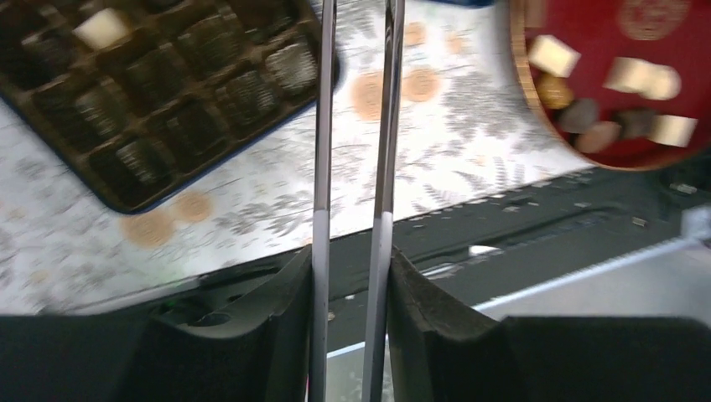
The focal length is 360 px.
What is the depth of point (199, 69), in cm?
22.6
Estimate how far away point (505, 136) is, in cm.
33.2
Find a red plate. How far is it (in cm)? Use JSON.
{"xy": [655, 31], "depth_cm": 32.3}
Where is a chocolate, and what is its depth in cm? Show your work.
Location: (578, 116)
Edge pixels: (562, 130), (596, 102)
Size in the image = sqrt((596 - 562)^2 + (130 - 102)^2) = 44 px
Actual size: about 3.7 cm
Depth = focal length * actual size / size in the image = 360 * 3.7 / 44 = 30.3 cm
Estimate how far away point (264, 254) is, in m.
0.32
